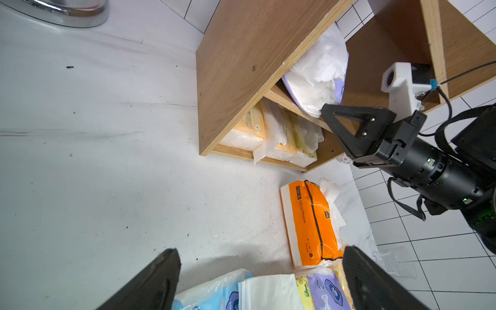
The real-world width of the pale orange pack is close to 88 millimetres.
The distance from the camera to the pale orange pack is 348 millimetres.
